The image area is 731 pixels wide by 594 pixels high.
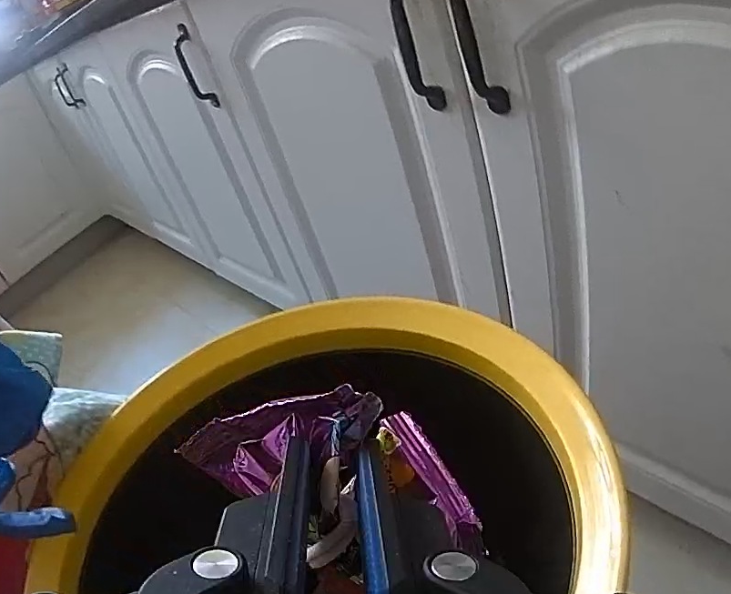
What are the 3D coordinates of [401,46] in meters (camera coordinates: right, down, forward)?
(0.030, -0.195, 0.405)

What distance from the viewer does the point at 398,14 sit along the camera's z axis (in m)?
0.385

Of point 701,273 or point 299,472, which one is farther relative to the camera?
point 701,273

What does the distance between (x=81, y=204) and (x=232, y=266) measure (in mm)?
952

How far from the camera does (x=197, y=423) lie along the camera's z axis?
12.19 inches

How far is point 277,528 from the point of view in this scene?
0.087 metres

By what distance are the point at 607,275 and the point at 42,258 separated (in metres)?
1.796

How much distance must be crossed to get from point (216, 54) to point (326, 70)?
20.7 centimetres

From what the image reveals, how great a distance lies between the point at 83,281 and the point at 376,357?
1608 mm

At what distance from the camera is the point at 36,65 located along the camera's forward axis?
4.358ft

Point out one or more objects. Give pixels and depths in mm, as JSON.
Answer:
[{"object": "purple wrapper", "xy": [247, 450], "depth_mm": 126}]

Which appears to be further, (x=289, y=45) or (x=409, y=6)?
(x=289, y=45)

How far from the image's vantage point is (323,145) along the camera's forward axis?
609 mm

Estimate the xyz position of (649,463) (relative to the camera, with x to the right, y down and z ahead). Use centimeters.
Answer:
(30.3, 17.2, 51.9)

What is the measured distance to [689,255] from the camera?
352 millimetres

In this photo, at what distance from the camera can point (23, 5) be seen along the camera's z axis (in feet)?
5.517

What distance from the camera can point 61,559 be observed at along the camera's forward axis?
0.226 meters

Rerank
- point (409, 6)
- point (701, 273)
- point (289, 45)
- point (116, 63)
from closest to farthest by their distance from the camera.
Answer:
1. point (701, 273)
2. point (409, 6)
3. point (289, 45)
4. point (116, 63)
